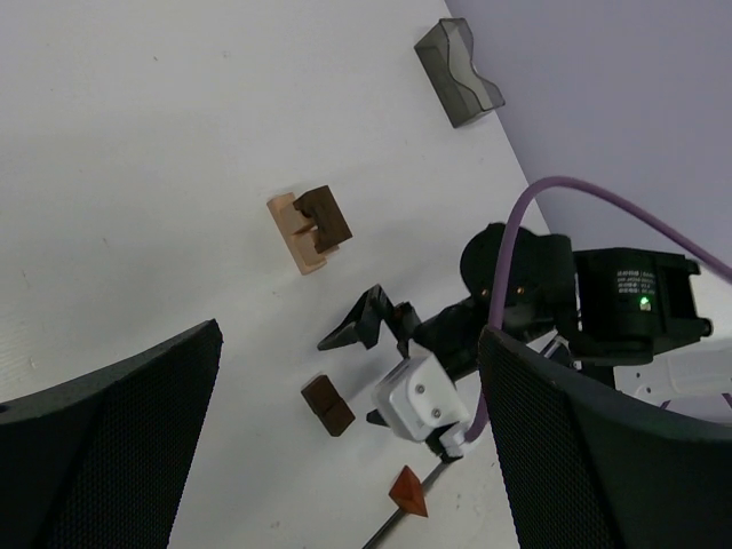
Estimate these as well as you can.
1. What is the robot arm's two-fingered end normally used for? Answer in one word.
Gripping
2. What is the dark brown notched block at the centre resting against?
It is resting against a light tan wooden block.
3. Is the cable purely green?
No, the cable is purple.
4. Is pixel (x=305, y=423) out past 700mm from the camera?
no
